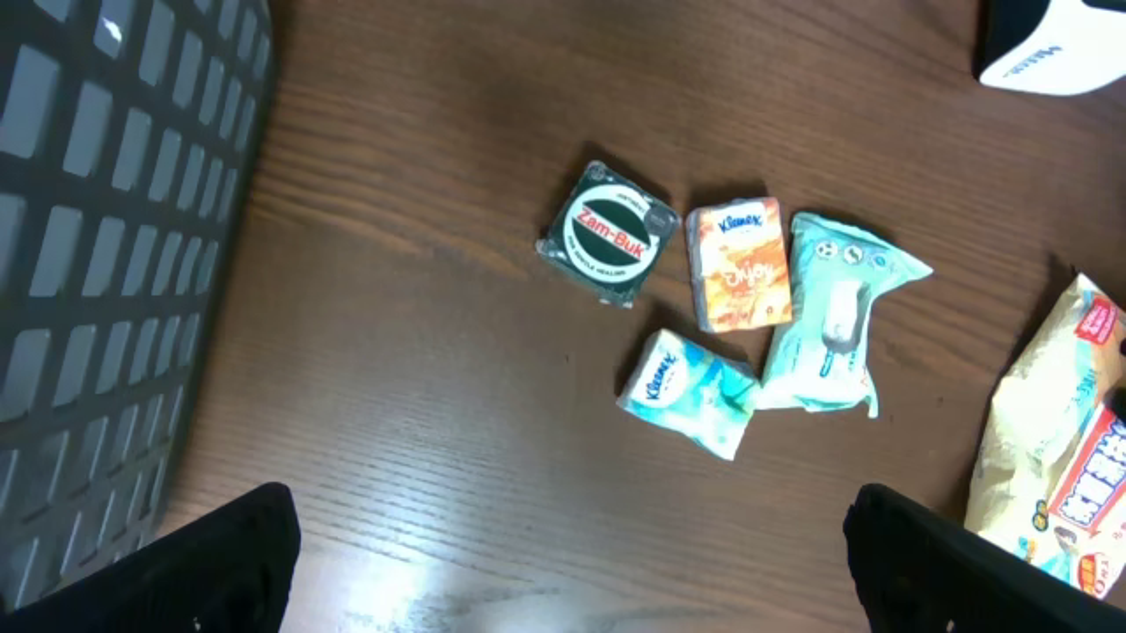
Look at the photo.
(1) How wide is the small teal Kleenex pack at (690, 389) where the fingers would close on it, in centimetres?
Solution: Maybe 4.8 centimetres.
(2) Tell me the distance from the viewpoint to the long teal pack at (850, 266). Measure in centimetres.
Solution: I'd estimate 33.5 centimetres.
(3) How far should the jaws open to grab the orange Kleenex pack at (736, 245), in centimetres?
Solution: Around 5.4 centimetres across.
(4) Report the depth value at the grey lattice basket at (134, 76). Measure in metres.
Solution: It's about 0.176 metres away.
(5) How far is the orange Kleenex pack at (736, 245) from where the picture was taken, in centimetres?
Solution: 32.8 centimetres or so.
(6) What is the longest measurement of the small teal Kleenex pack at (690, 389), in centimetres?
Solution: My estimate is 7.3 centimetres.
